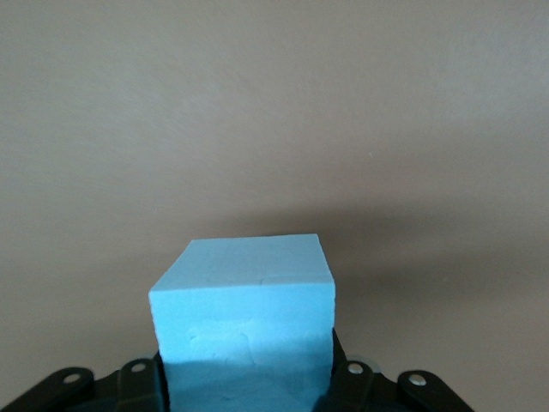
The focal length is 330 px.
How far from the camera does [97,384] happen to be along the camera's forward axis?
4.36 inches

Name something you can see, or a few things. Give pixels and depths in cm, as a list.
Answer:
- blue block (245, 322): 11.6 cm

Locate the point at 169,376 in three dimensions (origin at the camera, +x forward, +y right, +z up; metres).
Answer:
(0.122, -0.040, -0.062)

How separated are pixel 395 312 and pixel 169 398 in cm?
18.4

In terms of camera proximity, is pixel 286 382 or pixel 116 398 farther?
pixel 286 382

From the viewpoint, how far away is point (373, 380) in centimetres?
11.0

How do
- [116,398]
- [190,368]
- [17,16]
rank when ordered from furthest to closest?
[17,16], [190,368], [116,398]

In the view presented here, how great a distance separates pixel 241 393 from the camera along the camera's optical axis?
0.403ft

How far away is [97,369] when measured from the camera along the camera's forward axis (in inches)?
9.68

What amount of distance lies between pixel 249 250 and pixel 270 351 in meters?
0.045

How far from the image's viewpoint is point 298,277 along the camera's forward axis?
0.119m

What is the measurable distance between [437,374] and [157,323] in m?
0.243

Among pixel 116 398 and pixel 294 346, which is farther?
pixel 294 346

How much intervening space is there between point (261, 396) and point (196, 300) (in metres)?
0.046

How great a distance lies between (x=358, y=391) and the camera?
0.329 feet

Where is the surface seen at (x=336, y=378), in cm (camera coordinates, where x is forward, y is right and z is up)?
(10.9, 2.0, -5.5)

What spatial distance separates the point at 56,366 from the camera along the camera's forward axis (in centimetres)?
24.4

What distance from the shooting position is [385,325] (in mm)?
254
